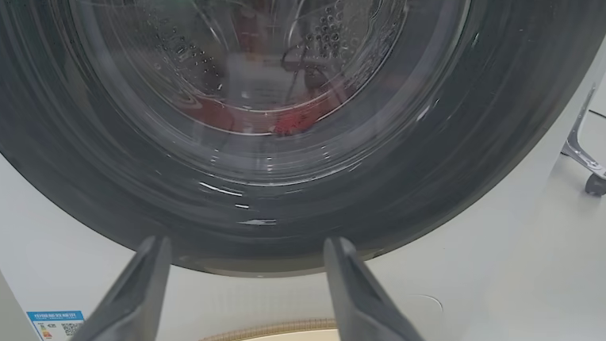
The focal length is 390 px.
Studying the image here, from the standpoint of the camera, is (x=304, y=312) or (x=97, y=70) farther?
(x=304, y=312)

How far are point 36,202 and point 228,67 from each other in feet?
0.71

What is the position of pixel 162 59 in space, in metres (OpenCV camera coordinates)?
(-0.121, -0.096, 0.331)

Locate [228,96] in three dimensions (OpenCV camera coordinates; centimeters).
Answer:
(-7.1, -6.9, 36.5)

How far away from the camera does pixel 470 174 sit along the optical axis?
0.34 meters

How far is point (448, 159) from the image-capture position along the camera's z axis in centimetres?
34.0

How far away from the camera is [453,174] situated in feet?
1.13

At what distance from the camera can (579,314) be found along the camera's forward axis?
0.66m

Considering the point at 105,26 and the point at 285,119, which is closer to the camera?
the point at 105,26

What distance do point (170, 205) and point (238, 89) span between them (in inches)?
4.96

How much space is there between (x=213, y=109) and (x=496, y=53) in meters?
0.23

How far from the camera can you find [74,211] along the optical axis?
0.31m

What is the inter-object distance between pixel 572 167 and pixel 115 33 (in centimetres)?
120.2

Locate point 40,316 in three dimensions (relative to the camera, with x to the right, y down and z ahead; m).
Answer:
(-0.305, 0.170, 0.398)

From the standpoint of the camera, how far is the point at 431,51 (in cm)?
34.7

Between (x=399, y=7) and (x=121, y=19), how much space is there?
0.739 ft

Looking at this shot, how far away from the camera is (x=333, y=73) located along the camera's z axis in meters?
0.38

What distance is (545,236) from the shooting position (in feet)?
2.77

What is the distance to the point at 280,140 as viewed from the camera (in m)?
0.39

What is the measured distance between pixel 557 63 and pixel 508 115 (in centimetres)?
4.7

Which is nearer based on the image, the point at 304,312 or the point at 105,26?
the point at 105,26
